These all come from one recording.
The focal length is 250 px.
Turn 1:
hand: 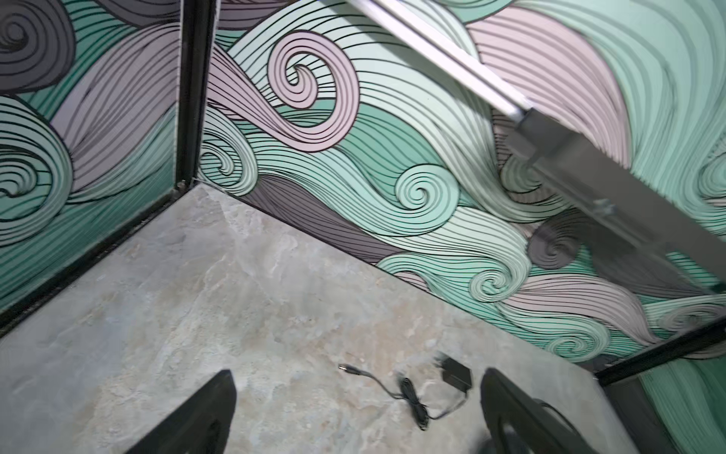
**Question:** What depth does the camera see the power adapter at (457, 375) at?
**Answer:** Close to 18.0 inches.

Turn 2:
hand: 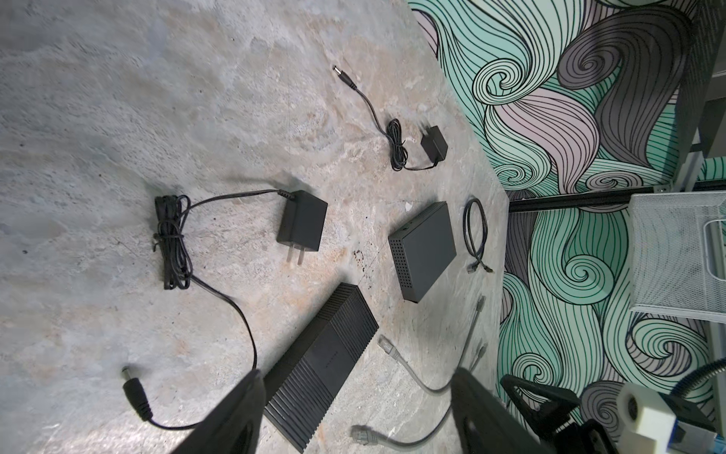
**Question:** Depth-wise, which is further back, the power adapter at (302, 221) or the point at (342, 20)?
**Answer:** The point at (342, 20) is further away.

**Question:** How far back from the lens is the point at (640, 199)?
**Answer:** Estimated at 25.4 inches.

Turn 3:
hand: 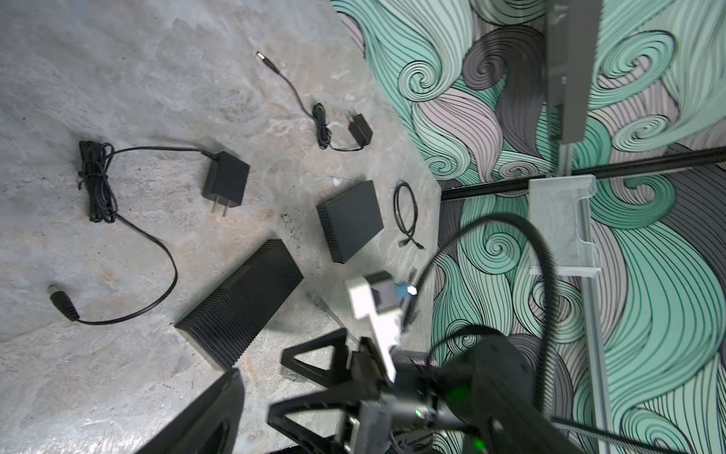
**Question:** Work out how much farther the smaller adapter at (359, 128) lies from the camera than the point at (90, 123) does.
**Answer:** Around 11.6 inches deeper.

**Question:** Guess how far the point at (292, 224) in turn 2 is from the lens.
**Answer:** 9.3 inches.

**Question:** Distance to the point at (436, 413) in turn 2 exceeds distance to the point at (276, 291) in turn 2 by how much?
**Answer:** By about 8.6 inches.

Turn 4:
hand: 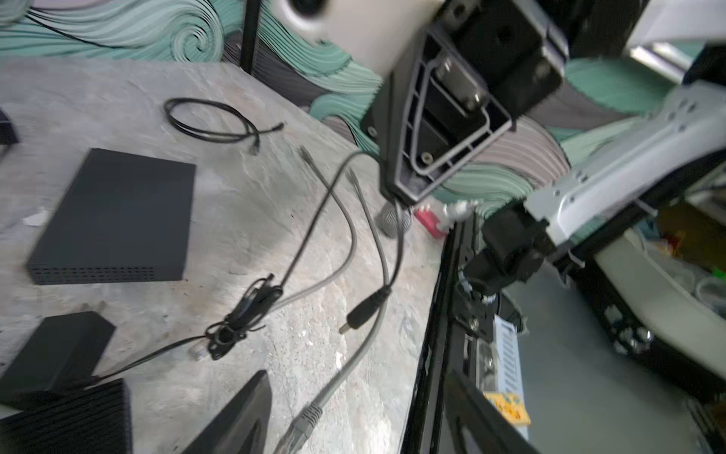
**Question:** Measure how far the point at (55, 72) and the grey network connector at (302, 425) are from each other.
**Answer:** Estimated: 23.2 inches.

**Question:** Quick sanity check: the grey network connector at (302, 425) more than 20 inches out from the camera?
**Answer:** nope

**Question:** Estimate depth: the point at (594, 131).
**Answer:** 21.3 inches or so.

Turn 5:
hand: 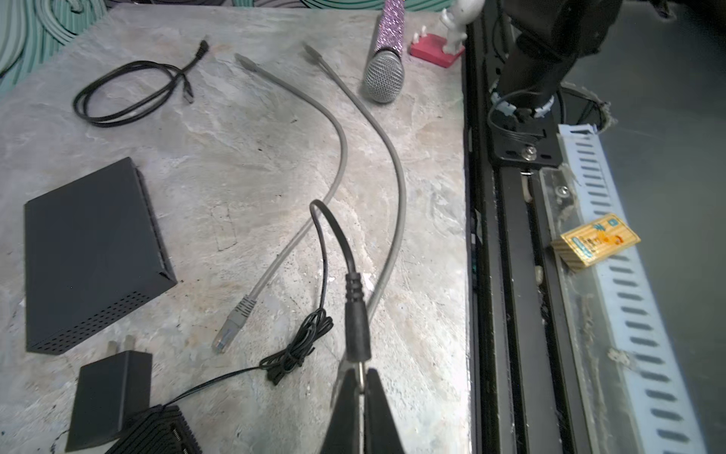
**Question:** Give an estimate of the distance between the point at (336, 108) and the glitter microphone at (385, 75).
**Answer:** It's about 2.9 inches.

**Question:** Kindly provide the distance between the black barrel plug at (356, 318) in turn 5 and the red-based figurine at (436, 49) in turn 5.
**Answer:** Around 16.6 inches, point to point.

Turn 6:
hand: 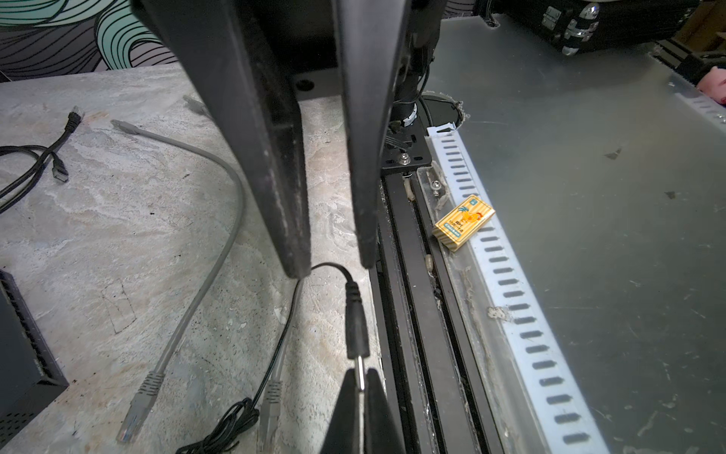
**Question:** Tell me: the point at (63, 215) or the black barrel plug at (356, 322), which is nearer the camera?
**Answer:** The black barrel plug at (356, 322).

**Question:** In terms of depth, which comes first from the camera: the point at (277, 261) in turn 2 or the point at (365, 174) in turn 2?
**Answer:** It's the point at (277, 261) in turn 2.

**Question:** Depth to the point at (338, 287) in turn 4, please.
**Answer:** The point at (338, 287) in turn 4 sits about 13.0 inches away.

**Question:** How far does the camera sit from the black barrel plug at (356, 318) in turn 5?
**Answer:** 3.5 inches from the camera.

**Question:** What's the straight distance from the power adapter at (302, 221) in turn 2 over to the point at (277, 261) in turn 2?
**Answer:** Roughly 1.8 inches in a straight line.

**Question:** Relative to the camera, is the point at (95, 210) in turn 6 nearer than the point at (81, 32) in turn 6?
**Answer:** yep

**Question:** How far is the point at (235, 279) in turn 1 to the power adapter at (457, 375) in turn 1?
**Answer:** 16.3 inches

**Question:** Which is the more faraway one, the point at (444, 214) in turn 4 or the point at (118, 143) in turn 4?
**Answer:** That would be the point at (444, 214) in turn 4.

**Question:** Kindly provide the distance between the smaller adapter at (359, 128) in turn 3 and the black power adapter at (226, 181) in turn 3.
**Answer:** Just about 12.1 inches.

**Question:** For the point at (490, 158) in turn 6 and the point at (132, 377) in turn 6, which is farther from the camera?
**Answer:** The point at (490, 158) in turn 6, I'd say.

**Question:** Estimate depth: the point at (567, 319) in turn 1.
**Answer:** Close to 26.1 inches.

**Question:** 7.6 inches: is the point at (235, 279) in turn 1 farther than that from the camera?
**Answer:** yep

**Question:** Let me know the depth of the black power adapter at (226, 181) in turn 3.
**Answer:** That's 11.2 inches.

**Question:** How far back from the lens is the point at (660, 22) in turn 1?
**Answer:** Looks like 13.4 inches.

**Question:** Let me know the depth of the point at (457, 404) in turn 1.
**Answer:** Close to 17.6 inches.

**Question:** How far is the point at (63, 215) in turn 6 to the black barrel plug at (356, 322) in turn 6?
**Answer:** Roughly 16.5 inches.

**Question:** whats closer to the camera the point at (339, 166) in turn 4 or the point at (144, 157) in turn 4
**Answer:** The point at (144, 157) in turn 4 is nearer.

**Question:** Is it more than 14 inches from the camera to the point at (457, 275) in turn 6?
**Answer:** nope

